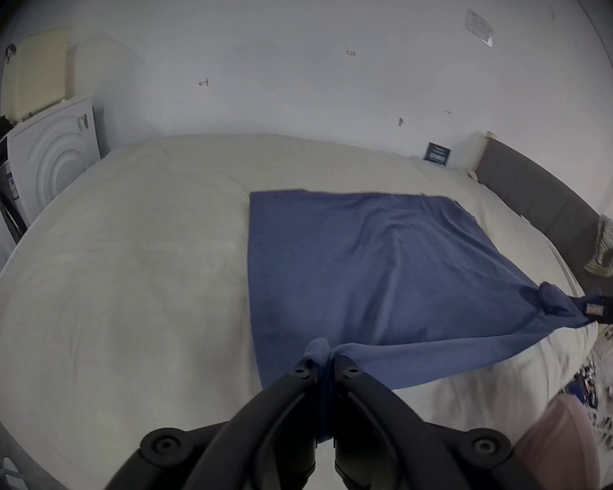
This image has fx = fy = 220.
the spot at 323,262 camera range (cm):
33.5
the spot at 280,190 camera range (cm):
47.8
the spot at 149,255 camera range (cm):
29.5
the spot at 379,236 camera range (cm):
40.1
the spot at 137,198 camera range (cm):
40.9
the spot at 171,385 camera range (cm):
17.1
